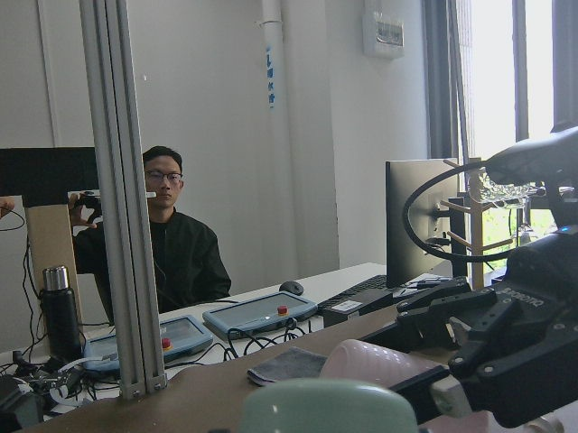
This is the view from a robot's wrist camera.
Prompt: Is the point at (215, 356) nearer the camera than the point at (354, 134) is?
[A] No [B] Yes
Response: [B] Yes

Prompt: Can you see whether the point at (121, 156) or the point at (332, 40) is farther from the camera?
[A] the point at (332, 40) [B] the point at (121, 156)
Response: [A] the point at (332, 40)

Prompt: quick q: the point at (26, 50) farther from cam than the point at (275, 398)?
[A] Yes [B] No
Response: [A] Yes

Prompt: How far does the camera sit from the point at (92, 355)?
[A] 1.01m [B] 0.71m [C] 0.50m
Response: [A] 1.01m

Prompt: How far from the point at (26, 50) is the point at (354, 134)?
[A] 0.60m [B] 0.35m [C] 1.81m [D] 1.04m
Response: [C] 1.81m

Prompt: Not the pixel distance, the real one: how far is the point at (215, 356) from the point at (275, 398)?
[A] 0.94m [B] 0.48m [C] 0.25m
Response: [A] 0.94m

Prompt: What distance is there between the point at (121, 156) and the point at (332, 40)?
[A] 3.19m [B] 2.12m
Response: [B] 2.12m

